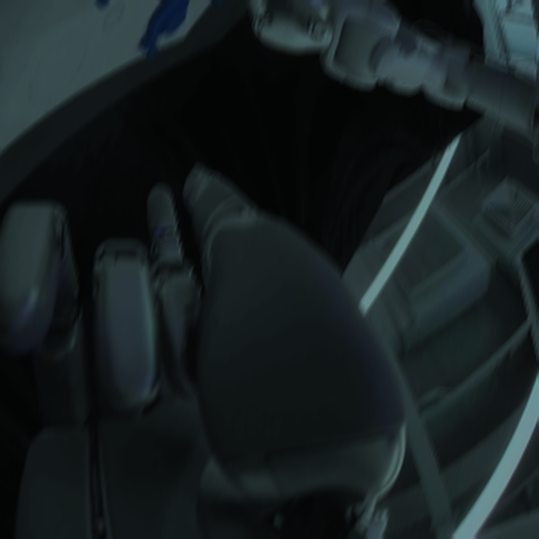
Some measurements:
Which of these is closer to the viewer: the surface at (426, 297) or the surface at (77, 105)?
the surface at (77, 105)
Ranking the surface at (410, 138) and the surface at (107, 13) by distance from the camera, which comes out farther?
the surface at (410, 138)
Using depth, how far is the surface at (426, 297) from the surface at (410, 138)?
about 1368 millimetres
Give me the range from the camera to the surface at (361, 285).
about 2289 millimetres
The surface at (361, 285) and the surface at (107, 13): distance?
about 2422 millimetres
